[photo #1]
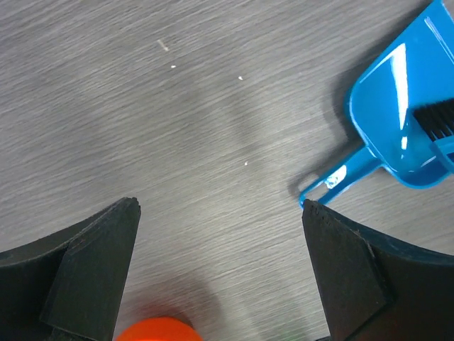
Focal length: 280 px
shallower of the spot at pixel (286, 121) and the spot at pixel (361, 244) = The spot at pixel (361, 244).
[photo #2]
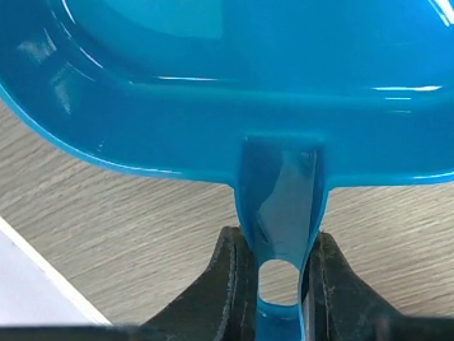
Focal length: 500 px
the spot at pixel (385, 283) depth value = 9.0 inches.
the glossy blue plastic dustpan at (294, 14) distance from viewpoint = 4.3 inches.
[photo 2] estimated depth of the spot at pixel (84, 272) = 11.1 inches.
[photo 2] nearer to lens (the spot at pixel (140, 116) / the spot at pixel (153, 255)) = The spot at pixel (140, 116).
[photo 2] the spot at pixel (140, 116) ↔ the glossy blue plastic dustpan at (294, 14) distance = 1.6 inches.
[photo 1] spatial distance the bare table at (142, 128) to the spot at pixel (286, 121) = 4.9 inches.
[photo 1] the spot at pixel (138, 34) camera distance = 8.6 inches.
